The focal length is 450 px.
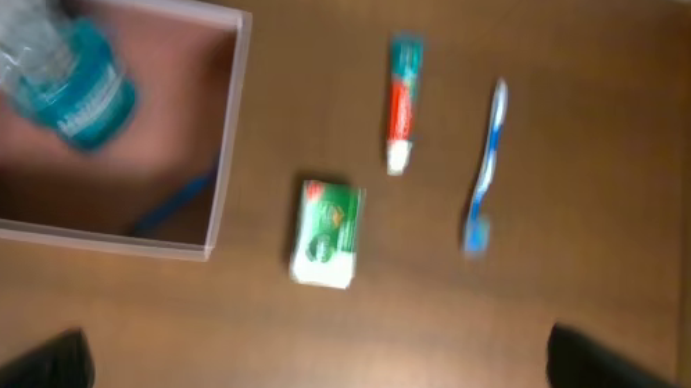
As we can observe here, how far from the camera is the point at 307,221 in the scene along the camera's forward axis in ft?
1.368

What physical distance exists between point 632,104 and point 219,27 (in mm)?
500

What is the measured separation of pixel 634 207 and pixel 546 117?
153 millimetres

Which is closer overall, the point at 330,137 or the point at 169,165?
the point at 169,165

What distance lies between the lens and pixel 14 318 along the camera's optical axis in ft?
1.192

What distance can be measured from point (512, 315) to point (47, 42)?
1.592 feet

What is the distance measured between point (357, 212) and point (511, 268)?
0.192m

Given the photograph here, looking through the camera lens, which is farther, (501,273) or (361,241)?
(501,273)

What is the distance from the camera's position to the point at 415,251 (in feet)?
1.551

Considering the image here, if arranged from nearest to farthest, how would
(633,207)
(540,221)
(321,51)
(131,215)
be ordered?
(131,215)
(321,51)
(540,221)
(633,207)

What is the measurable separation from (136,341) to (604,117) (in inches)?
22.43

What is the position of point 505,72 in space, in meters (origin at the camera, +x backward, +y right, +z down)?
(-0.529, 0.182, -0.139)

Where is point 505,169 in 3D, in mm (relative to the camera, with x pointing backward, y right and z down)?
(-514, 176, -27)

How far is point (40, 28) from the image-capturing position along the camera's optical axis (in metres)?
0.258

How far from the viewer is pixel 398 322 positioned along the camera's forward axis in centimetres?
46.0

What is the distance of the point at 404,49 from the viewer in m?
0.483

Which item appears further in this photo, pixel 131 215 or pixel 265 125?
pixel 265 125

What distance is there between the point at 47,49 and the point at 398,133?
12.23 inches

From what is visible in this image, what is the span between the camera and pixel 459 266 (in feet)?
1.592

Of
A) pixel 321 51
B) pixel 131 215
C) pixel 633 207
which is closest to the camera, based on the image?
pixel 131 215

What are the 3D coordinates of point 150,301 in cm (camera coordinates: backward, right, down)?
(-39.6, -17.7, 9.8)

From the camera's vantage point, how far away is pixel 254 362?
0.416 meters

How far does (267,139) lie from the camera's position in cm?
44.2
